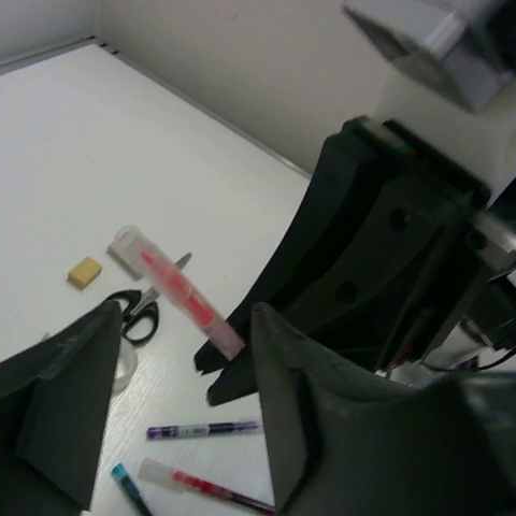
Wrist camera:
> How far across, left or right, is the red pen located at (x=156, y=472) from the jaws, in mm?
33 millimetres left.
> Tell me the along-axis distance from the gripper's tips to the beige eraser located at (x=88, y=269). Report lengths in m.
0.203 metres.
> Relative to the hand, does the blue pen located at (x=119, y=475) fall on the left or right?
Left.
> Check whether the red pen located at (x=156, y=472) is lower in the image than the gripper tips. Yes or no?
Yes.
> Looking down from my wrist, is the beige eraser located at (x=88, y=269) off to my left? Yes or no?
Yes.
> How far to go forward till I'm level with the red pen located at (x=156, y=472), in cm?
0.8 centimetres.
